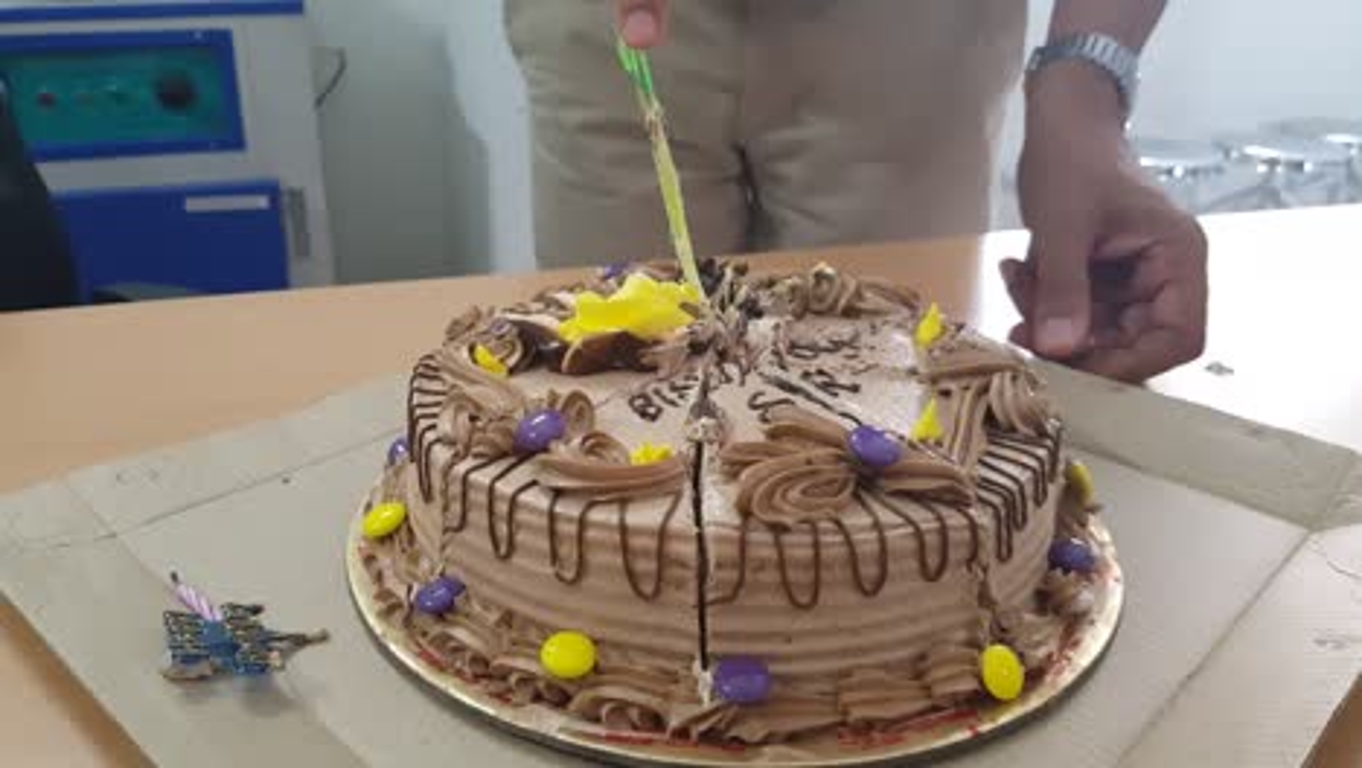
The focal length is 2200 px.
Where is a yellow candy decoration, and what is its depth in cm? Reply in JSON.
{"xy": [632, 309], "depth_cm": 87.5}
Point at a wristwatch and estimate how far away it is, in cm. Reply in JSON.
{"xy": [1098, 59], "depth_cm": 100.7}
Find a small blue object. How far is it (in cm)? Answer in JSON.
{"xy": [228, 644], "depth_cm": 78.2}
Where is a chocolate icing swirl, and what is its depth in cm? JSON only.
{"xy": [825, 472], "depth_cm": 76.8}
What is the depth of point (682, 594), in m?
0.758
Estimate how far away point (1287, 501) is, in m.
0.923
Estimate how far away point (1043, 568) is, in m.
0.835
